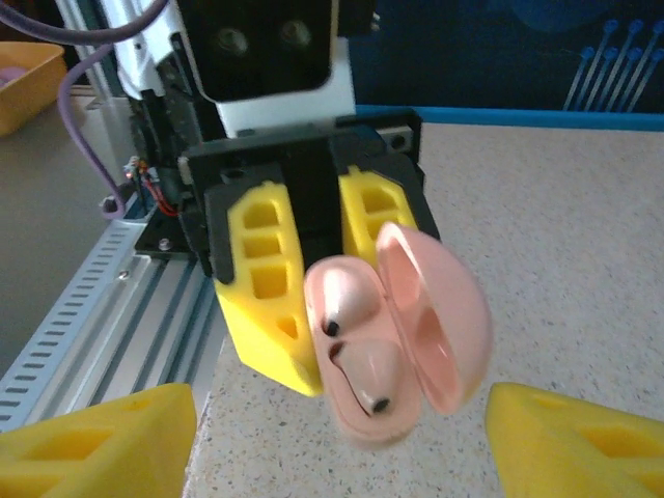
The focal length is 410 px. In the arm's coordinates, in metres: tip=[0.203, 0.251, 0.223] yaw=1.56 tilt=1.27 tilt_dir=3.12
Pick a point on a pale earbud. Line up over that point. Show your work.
Pale earbud: pixel (369, 362)
Spot straight below the gripper: (339, 404)
Error right in the image ≈ 0.007 m
Error up in the image ≈ 0.004 m
Image right, in the arm's axes = (cos(yaw), sin(yaw)) = (cos(1.56), sin(1.56)) = (0.011, 1.000)
Image up, in the arm's axes = (-sin(yaw), cos(yaw)) = (-1.000, 0.011)
Move = error right × image right + error up × image up = 0.007 × (0.011, 1.000) + 0.004 × (-1.000, 0.011) = (-0.004, 0.007) m
New position = tip + move = (0.203, 0.251) + (-0.004, 0.007) = (0.199, 0.258) m
Length of the move = √((-0.004)² + 0.007²) = 0.008 m
Lined up before moving (within 0.02 m)? 0.008 < 0.02, so yes
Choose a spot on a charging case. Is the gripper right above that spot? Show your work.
Charging case: pixel (432, 311)
Spot straight below the gripper: (339, 404)
Error right in the image ≈ 0.020 m
Error up in the image ≈ 0.011 m
Image right, in the arm's axes = (cos(yaw), sin(yaw)) = (cos(1.56), sin(1.56)) = (0.011, 1.000)
Image up, in the arm's axes = (-sin(yaw), cos(yaw)) = (-1.000, 0.011)
Move = error right × image right + error up × image up = 0.020 × (0.011, 1.000) + 0.011 × (-1.000, 0.011) = (-0.011, 0.020) m
New position = tip + move = (0.203, 0.251) + (-0.011, 0.020) = (0.192, 0.271) m
Length of the move = √((-0.011)² + 0.020²) = 0.023 m
Lined up (within 0.02 m)? 0.023 ≥ 0.02, so no
